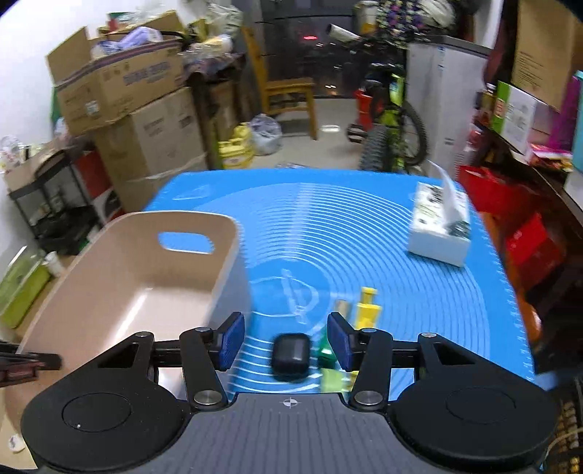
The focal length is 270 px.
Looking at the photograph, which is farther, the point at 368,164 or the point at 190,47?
the point at 190,47

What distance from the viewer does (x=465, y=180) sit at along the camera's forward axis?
0.869 m

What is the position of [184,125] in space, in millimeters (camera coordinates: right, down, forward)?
(-449, -549, 981)

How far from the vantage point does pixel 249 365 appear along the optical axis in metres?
0.277

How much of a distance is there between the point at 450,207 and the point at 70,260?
1155 millimetres

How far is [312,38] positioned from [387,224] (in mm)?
2882

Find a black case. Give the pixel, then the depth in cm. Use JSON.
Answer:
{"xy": [290, 356], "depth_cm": 25.9}

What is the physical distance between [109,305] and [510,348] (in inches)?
20.40

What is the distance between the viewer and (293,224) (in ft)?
1.453

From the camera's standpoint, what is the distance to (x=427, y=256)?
354 mm

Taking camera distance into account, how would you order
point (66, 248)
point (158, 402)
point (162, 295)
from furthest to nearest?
point (66, 248), point (162, 295), point (158, 402)

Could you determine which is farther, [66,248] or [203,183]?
[66,248]

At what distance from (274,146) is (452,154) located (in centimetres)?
110.3

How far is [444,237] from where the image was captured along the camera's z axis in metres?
0.323

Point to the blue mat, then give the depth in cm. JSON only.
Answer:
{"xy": [364, 226], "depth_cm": 42.4}

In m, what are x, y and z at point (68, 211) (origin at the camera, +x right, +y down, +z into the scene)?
(-0.958, -0.196, 0.868)

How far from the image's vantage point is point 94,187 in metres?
0.873

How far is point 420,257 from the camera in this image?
14.33 inches

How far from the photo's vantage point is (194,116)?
103.9 cm
